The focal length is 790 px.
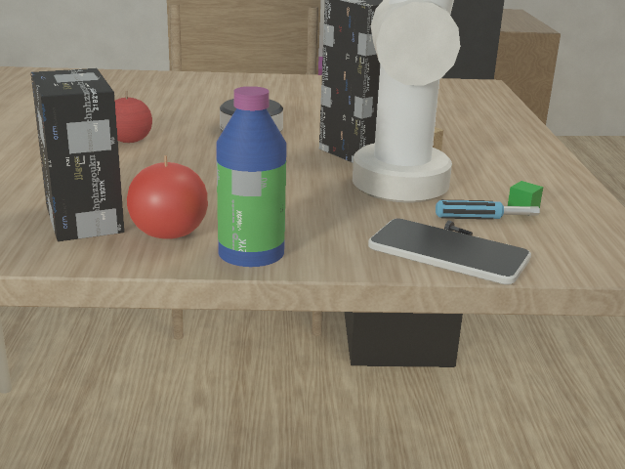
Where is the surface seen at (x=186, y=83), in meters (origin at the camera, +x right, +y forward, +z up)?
(-0.204, 1.283, 0.244)

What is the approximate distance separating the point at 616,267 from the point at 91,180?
494 mm

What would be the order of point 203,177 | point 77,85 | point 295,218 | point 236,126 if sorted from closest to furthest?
1. point 236,126
2. point 77,85
3. point 295,218
4. point 203,177

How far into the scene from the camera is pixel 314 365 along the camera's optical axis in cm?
206.3

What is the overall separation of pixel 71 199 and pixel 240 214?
0.545 feet

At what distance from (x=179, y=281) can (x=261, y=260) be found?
76mm

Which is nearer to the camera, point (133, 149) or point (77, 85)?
point (77, 85)

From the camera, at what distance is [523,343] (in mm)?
2195

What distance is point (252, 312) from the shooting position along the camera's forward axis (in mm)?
2296

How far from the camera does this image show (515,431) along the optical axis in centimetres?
185.1

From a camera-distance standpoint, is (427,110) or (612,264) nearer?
(612,264)

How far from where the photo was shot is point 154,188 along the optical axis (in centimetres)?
72.0

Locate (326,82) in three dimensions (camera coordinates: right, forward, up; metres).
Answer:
(0.017, 0.968, 0.185)

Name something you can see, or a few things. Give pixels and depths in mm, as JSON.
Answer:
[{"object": "box", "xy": [78, 152], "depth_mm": 720}, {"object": "bottle", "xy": [251, 183], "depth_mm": 680}, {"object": "screwdriver", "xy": [479, 209], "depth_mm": 818}, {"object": "cube", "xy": [525, 194], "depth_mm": 835}]

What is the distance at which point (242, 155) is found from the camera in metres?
0.67

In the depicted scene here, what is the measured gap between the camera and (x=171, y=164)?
2.445 ft

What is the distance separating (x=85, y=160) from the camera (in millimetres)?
725

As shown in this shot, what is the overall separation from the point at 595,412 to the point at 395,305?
1414mm
